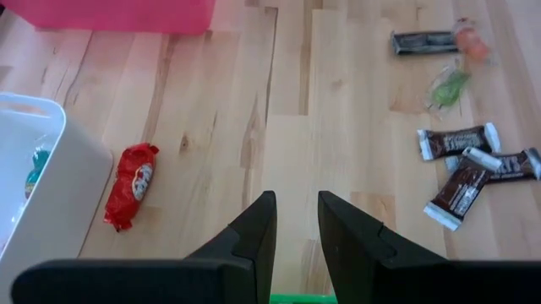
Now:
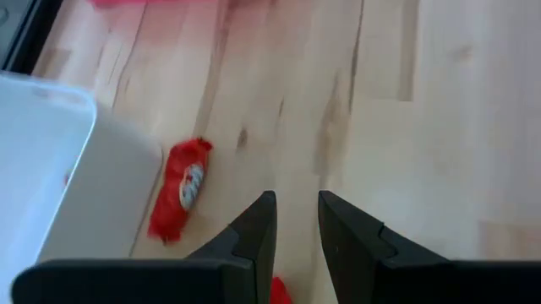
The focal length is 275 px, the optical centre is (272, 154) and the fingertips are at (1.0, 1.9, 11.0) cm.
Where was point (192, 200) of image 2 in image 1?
[143, 192]
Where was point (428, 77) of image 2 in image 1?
[317, 99]
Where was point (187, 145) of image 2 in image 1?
[138, 149]
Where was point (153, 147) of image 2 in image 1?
[105, 151]
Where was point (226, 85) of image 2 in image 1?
[169, 103]
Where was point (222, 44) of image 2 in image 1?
[165, 70]
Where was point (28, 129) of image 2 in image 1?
out of view
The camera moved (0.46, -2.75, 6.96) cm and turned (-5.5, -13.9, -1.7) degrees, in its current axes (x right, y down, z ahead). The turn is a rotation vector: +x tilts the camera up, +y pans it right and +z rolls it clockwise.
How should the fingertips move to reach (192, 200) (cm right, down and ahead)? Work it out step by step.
Same point in image 1: (143, 192)
Lens distortion: small
With the camera's turn undone = (143, 192) rotated by (5.5, 13.9, 1.7) degrees = (217, 161)
Disparity in y = 161 - 200 = -39 px
Pixels from centre = 161 - 154 = 7 px
Depth = (focal length × move down - pixels from centre × move ahead) / disparity = (275 × (-2.75) - 7 × 6.96) / (-39) = (-756.25 - 48.72) / (-39) = -804.97 / (-39) = 20.6 cm
Right of the camera = (x - centre x) × depth / focal length = (192 - 272) × 20.6 / 275 = -6.0 cm
Down from the camera = (y - centre y) × depth / focal length = (200 - 154) × 20.6 / 275 = 3.4 cm
Offset = (right, down, depth) - fingertips = (-6.0, 3.4, 20.6) - (1.0, 1.9, 11.0) = (-7.0, 1.5, 9.6) cm
Between the fingers? no
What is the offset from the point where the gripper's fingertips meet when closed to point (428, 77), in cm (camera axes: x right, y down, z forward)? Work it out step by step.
Same point in image 1: (317, 99)
Lens distortion: small
With the camera's turn undone = (317, 99) rotated by (5.5, 13.9, 1.7) degrees = (394, 68)
Disparity in x = 394 - 428 = -34 px
Pixels from centre = 394 - 272 = 122 px
Depth = (focal length × move right - pixels from centre × move ahead) / disparity = (275 × 0.46 - 122 × 6.96) / (-34) = (126.5 - 849.12) / (-34) = -722.62 / (-34) = 21.3 cm
Right of the camera ≈ 12.2 cm
Down from the camera ≈ -6.1 cm
Offset = (right, down, depth) - fingertips = (12.2, -6.1, 21.3) - (1.0, 1.9, 11.0) = (11.2, -8.0, 10.3) cm
Between the fingers? no
